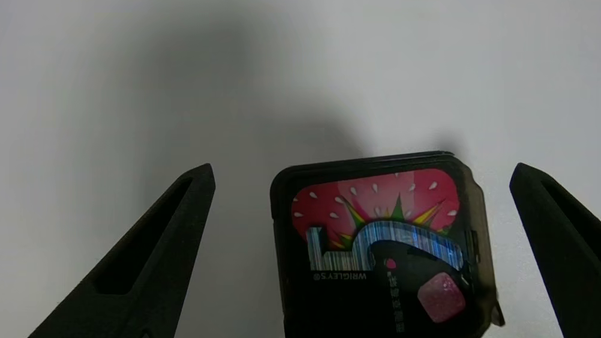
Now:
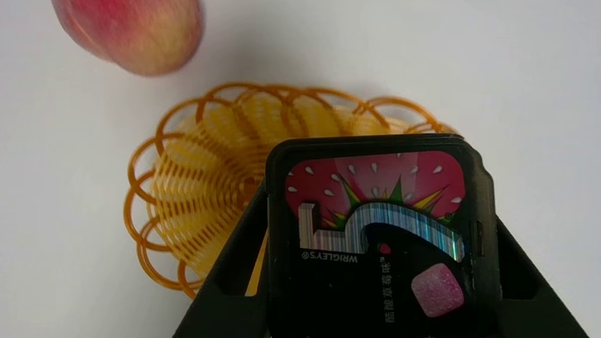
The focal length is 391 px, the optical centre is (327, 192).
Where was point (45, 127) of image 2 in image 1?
out of view
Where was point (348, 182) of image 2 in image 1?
moved
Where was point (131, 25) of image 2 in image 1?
out of view
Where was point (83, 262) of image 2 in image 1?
out of view
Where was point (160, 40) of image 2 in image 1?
out of view
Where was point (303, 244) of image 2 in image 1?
moved
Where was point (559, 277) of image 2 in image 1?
out of view
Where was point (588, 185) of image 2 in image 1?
out of view
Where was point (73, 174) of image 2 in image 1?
out of view
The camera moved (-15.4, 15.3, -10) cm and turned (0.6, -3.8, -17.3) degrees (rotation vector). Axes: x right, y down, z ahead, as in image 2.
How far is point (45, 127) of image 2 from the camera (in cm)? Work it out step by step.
Same point in image 1: out of view, so can't triangulate
Depth ≈ 25.2 cm
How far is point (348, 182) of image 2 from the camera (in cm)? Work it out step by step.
Same point in image 1: it moved, so can't triangulate
Depth ≈ 8.9 cm
